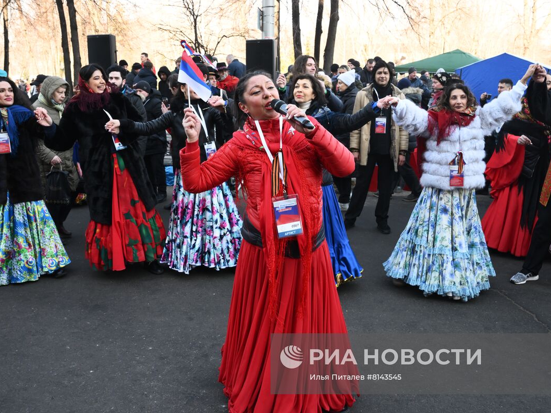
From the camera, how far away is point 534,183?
19.4ft

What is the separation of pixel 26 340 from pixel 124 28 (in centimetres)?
2023

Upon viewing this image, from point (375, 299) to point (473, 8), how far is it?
44.2 metres

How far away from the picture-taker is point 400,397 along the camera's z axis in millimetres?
3244

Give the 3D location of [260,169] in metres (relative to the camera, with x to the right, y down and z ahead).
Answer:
(-0.08, -0.20, 2.77)

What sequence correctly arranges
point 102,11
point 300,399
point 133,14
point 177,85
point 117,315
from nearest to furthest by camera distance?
point 300,399
point 117,315
point 177,85
point 102,11
point 133,14

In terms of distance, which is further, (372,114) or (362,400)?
(372,114)

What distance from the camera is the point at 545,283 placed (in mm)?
5251

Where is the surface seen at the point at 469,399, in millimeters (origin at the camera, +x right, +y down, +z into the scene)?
(1229, 1223, 3229)

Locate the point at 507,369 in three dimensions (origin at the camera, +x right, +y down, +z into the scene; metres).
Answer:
(1.63, 1.15, 3.58)

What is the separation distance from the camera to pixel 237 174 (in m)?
2.91

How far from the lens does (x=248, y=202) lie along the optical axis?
2.86m

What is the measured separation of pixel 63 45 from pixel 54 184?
14132 mm

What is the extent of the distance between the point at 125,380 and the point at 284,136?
6.55 ft

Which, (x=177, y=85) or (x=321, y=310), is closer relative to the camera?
(x=321, y=310)

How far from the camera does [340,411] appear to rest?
3.02 metres

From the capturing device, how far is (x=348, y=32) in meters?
54.8

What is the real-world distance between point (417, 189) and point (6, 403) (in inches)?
282

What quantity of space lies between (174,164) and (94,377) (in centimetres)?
318

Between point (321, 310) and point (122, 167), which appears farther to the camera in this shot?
point (122, 167)

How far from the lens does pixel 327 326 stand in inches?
116

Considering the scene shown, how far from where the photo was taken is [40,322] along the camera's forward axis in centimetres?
432

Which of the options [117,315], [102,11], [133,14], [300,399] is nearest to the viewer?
[300,399]
